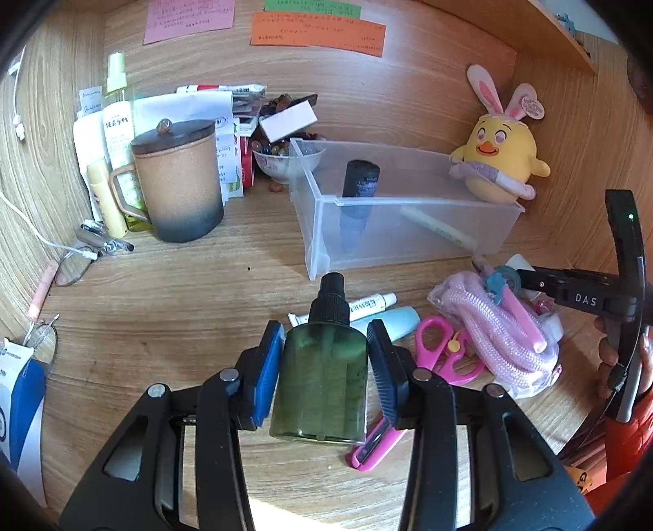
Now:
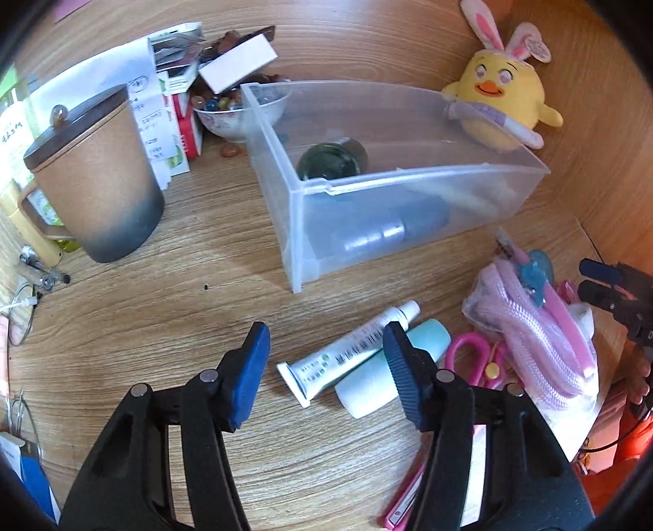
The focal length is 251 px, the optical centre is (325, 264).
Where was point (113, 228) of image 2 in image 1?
[187, 216]
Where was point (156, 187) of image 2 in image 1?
[221, 199]
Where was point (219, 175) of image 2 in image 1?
[266, 203]
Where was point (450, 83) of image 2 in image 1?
[458, 146]
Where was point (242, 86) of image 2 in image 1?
[290, 139]
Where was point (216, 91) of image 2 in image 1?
[271, 140]
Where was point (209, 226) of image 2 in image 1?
[255, 233]
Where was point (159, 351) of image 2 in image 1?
[204, 301]
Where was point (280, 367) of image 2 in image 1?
[290, 316]
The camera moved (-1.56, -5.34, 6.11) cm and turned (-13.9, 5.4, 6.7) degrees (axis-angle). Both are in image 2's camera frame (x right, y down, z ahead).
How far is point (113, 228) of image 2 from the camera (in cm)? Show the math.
Same point in image 1: (187, 216)
Lens distortion: too large to triangulate
Estimated depth ~ 12.4 cm
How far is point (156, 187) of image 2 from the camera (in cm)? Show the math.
Same point in image 1: (221, 199)
Lens distortion: too large to triangulate
Estimated depth ~ 15.8 cm
